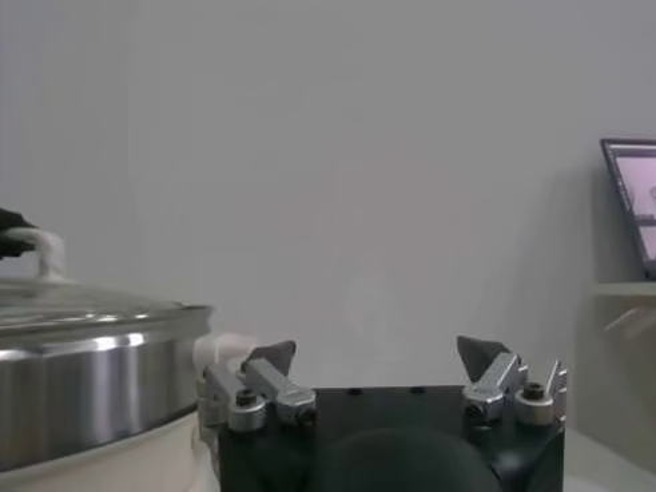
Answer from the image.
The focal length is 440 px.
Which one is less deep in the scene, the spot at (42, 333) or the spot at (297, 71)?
The nearer one is the spot at (42, 333).

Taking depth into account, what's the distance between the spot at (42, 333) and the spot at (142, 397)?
roughly 7.1 cm

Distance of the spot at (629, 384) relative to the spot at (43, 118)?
Best guess: 98.9 cm.

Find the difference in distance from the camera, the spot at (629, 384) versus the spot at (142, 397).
Approximately 36.8 cm.

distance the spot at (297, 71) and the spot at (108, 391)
About 57.5 cm.

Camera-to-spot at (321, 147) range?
Looks like 70.3 cm.

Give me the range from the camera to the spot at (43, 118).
Somewhere near 68.6 cm.

